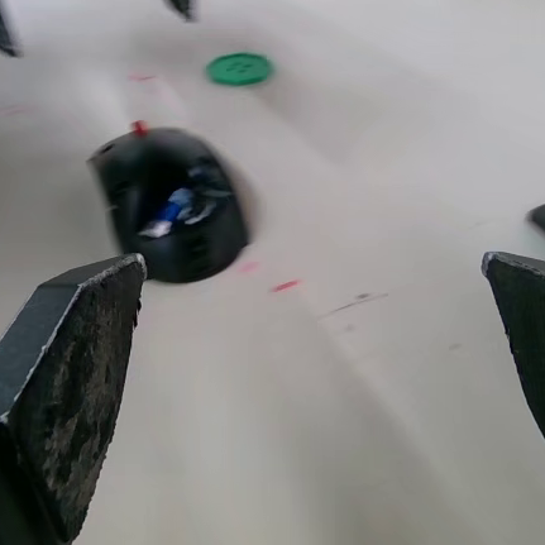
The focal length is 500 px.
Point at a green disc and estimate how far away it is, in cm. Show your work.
Location: (238, 67)
Endpoints: (207, 73), (272, 65)
Size in pixels = √((272 − 207)² + (73 − 65)²) = 65 px
Real size ≈ 4.7 cm
Distance = focal length × real size / size in pixels = 500 × 4.7 / 65 = 36.2 cm
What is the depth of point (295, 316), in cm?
19.9
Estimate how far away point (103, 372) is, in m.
0.076
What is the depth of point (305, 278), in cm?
21.4
